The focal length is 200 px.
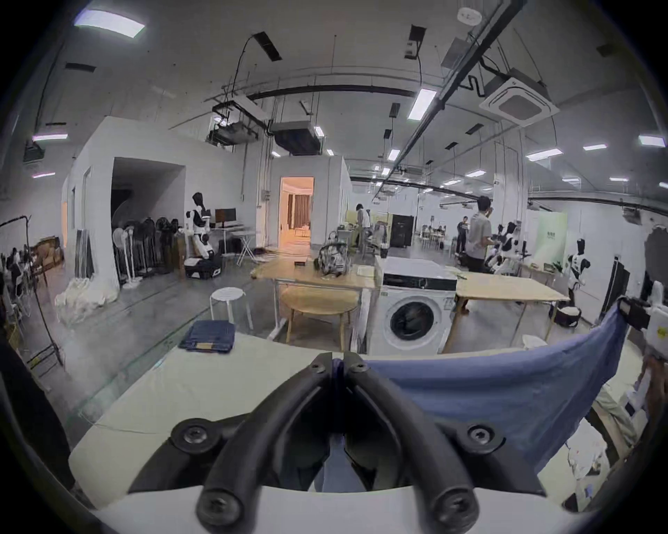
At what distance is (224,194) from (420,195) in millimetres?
7107

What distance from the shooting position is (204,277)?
3080mm

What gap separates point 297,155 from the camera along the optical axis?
5754 millimetres

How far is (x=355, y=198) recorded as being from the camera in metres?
8.038

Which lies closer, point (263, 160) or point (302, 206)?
point (263, 160)

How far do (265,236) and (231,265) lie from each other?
88.76 inches

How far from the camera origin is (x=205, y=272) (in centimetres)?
306.4

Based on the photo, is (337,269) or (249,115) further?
(249,115)

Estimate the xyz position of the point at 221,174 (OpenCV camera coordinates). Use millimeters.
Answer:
(-3218, -2659, 4686)

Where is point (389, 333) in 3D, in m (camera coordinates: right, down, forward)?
(0.429, 0.517, 1.446)

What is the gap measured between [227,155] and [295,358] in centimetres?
619.4

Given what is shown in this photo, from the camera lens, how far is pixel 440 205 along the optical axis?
7.055m

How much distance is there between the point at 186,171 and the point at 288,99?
4093mm

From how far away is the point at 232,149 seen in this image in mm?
5026

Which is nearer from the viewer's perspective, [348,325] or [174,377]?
[174,377]

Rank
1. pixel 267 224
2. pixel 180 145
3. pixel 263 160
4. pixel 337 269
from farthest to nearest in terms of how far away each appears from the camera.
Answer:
pixel 267 224
pixel 263 160
pixel 180 145
pixel 337 269

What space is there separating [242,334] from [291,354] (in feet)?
0.993

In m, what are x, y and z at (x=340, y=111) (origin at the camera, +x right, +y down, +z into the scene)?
(0.239, -5.703, 5.797)

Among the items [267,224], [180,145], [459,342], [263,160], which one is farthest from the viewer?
[267,224]

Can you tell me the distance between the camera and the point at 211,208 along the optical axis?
4.526 m

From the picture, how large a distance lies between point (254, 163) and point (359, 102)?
13.237 ft

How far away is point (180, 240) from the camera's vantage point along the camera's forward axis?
3.665 meters

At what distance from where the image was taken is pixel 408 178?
24.602ft
